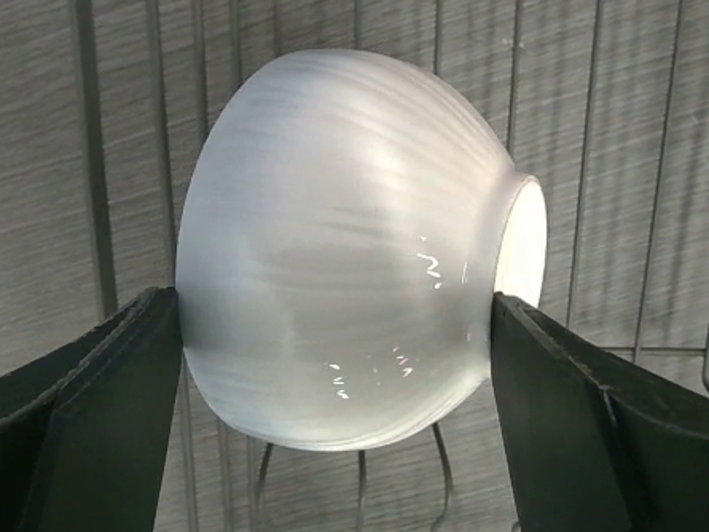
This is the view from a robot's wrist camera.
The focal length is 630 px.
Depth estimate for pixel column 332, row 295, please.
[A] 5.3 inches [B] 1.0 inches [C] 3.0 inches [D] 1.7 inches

[A]

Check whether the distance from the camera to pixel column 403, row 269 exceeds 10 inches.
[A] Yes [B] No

[B]

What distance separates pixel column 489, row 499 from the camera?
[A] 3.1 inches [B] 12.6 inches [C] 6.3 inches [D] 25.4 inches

[B]

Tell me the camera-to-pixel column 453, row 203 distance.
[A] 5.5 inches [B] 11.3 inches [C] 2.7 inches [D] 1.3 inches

[A]

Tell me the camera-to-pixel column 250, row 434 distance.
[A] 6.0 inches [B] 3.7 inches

[A]

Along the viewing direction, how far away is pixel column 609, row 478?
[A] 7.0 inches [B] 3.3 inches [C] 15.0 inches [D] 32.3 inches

[B]

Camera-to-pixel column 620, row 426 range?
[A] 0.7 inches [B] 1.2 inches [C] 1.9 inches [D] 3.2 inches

[D]

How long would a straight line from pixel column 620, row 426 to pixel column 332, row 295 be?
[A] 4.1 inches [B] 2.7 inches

[B]

